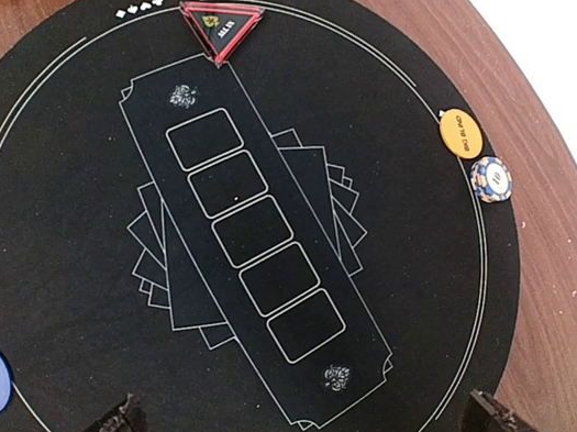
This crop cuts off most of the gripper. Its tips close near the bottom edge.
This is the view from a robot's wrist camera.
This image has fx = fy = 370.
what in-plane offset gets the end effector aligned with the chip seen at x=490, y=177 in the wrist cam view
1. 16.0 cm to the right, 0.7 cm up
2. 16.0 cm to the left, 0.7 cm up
1
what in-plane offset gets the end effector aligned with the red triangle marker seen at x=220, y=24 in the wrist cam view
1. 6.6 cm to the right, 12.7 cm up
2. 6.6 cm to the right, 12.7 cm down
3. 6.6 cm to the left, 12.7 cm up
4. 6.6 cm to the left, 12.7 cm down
3
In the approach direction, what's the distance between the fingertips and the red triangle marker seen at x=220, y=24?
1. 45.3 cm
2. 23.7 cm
2
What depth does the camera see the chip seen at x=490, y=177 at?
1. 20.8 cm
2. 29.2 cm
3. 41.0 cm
2
